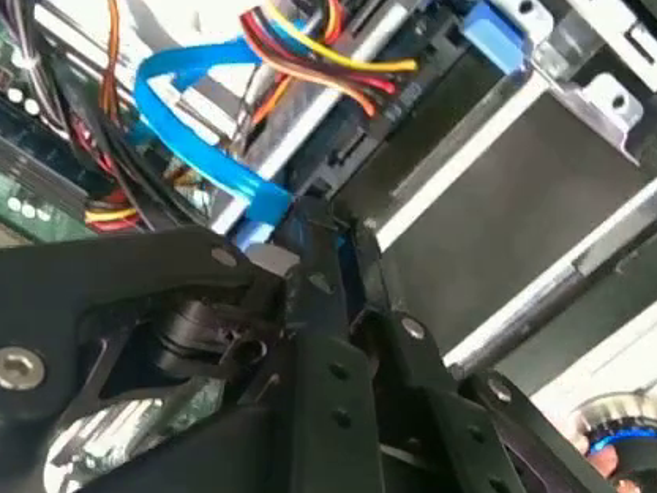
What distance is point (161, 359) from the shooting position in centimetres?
10.4

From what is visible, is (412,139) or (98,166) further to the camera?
(98,166)

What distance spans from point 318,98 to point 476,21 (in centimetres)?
4.6

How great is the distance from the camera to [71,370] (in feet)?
0.232

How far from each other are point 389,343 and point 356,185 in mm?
73

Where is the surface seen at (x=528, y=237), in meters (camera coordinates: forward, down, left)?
(0.229, -0.003, -0.071)

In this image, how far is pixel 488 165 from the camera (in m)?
0.296

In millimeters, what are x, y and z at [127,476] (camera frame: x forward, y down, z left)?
(65, 25, 22)

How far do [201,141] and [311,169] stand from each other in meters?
0.032

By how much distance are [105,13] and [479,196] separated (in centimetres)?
19.4

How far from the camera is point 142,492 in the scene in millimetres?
64

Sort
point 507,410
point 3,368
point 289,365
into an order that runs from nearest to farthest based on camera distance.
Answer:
1. point 3,368
2. point 289,365
3. point 507,410

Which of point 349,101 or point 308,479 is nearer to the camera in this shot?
point 308,479

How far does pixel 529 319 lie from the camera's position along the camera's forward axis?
0.185 m

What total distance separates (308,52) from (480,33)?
44 mm

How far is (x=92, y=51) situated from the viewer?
301 mm

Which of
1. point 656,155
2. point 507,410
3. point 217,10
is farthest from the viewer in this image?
point 217,10

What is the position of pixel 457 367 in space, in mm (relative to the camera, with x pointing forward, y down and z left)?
(194, 37, -39)

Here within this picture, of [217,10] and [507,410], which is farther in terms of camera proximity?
[217,10]

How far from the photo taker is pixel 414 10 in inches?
6.60

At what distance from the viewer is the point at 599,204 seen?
0.659 feet

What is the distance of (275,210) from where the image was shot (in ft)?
0.534
